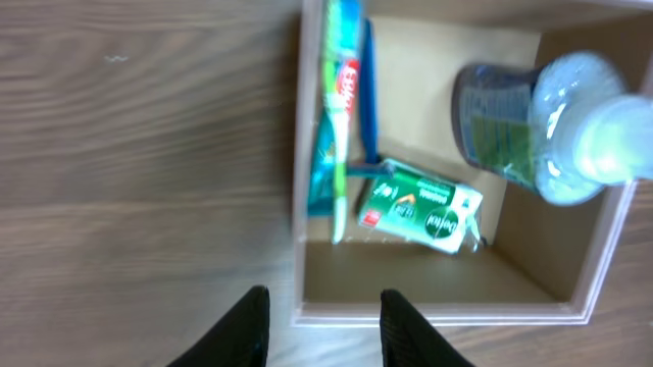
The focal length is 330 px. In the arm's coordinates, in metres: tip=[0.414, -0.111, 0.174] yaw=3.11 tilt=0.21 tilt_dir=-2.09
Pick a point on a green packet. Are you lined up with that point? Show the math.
Green packet: at (420, 207)
Spot straight below the gripper: (310, 208)
Offset right in the picture ≈ 0.088 m
Offset up in the picture ≈ -0.025 m
Picture right, in the arm's axes = (cos(yaw), sin(yaw)) = (cos(3.11), sin(3.11)) = (-1.000, 0.032)
Picture up, in the arm's axes = (-sin(yaw), cos(yaw)) = (-0.032, -1.000)
Move = offset right × picture right + offset up × picture up = 0.088 × (-1.000, 0.032) + (-0.025) × (-0.032, -1.000) = (-0.087, 0.028) m
New position = tip + move = (0.414, -0.111) + (-0.087, 0.028) = (0.327, -0.083) m
Length of the move = √((-0.087)² + 0.028²) = 0.091 m
Lined up (within 0.02 m)? 0.091 ≥ 0.02, so no
